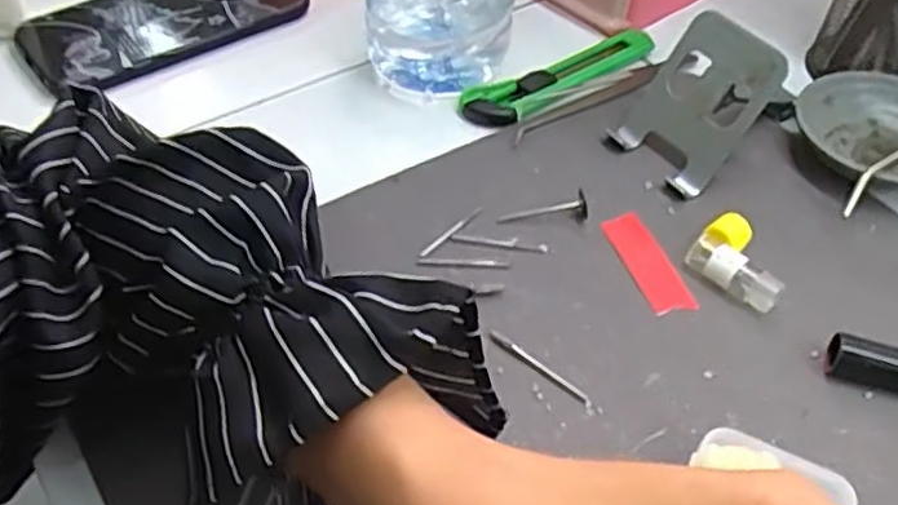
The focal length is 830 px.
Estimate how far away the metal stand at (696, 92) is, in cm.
42.8
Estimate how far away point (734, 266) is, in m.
0.380
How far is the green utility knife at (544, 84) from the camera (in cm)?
48.9
